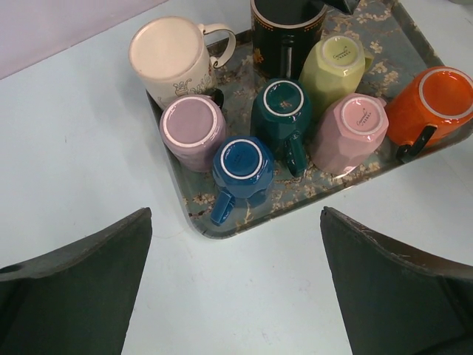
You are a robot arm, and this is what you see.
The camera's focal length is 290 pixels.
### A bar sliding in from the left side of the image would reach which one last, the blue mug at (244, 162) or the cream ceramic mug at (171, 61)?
the blue mug

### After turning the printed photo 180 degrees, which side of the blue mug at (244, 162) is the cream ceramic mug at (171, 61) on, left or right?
right

